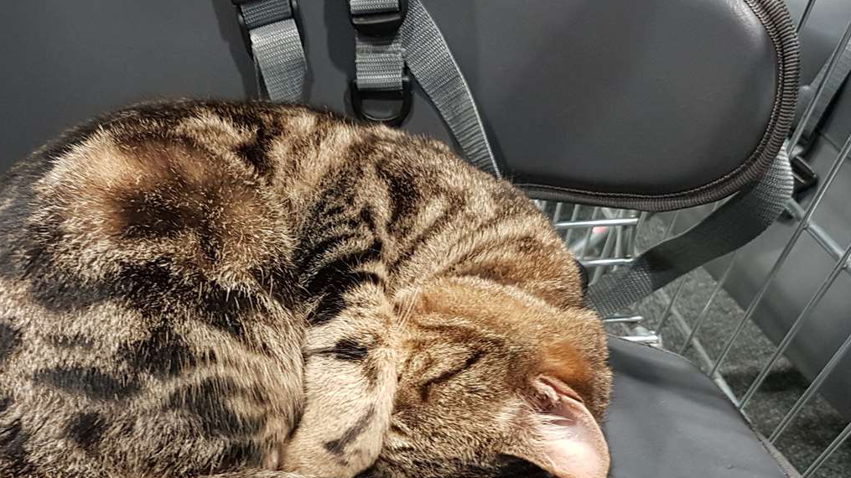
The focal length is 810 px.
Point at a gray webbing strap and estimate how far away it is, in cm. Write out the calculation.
Position in the image: (698, 241)
Edges: (595, 309), (793, 179)
Size in pixels = √((793 - 595)² + (309 - 179)²) = 237 px
True size ≈ 12.4 cm
Distance from the camera = focal length · true size / size in pixels = 810 · 12.4 / 237 = 42.4 cm
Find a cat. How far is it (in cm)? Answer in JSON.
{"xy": [244, 343], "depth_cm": 36.8}
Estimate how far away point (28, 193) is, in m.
0.360
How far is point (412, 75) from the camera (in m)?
0.414
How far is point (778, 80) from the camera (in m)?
0.366
